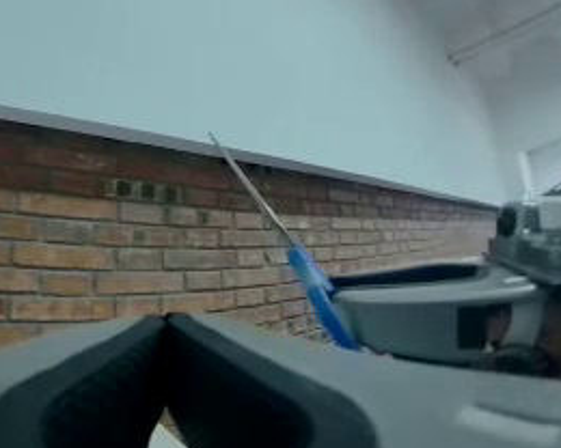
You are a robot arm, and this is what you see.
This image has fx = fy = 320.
does the camera sit more than 190 cm from the spot at pixel (452, 113) Yes
Give me the range from the camera to the spot at pixel (195, 85). Give it in cm. 74.4
At what distance from the camera does the spot at pixel (219, 309) appear? Give it in cm. 92.2
